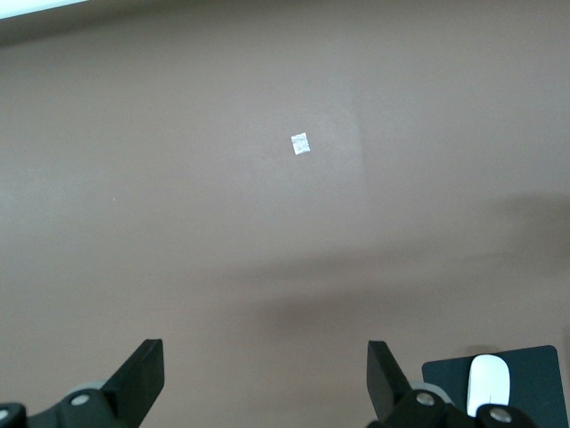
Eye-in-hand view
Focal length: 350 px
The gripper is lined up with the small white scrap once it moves 1.1 inches to the right and 5.9 inches up.
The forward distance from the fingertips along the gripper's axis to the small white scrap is 15.3 inches.
